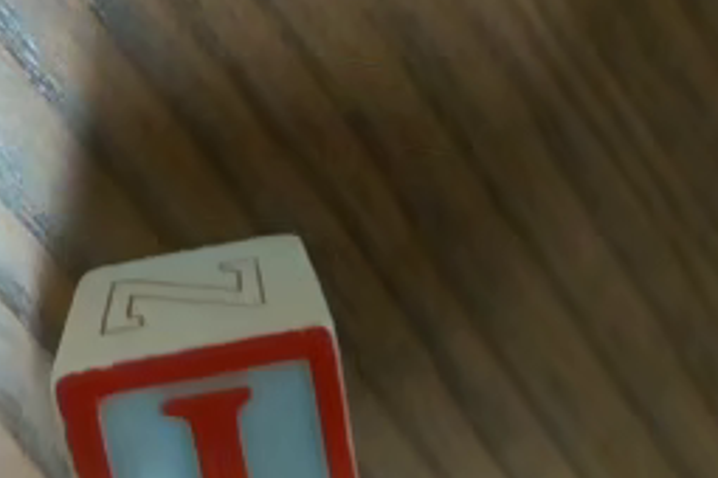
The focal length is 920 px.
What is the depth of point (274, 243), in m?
0.122
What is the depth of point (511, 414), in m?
0.138
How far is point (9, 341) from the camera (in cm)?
12.5
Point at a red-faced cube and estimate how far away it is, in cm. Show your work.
Position in the image: (201, 409)
Edges: (68, 446), (341, 391)
Span in pixels = sqrt((341 - 68)**2 + (446 - 391)**2) = 278 px
True span ~ 2.9 cm
Depth = focal length * true span / span in pixels = 920 * 2.9 / 278 = 9.6 cm
